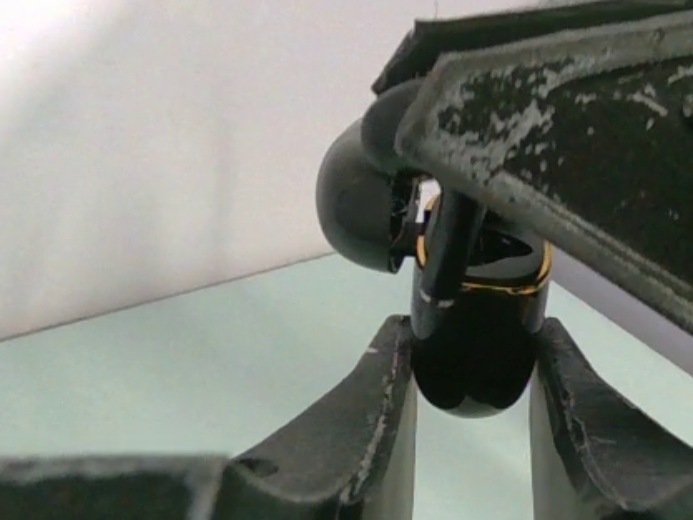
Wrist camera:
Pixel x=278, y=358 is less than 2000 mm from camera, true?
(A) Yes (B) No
(A) Yes
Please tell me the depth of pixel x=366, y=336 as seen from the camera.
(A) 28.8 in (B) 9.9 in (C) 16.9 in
(A) 28.8 in
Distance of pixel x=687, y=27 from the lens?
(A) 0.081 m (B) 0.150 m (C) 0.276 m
(A) 0.081 m
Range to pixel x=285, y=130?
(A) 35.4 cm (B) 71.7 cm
(B) 71.7 cm
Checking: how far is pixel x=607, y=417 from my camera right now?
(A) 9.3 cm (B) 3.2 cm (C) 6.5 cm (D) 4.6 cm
(A) 9.3 cm
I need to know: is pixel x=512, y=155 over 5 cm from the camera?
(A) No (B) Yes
(B) Yes
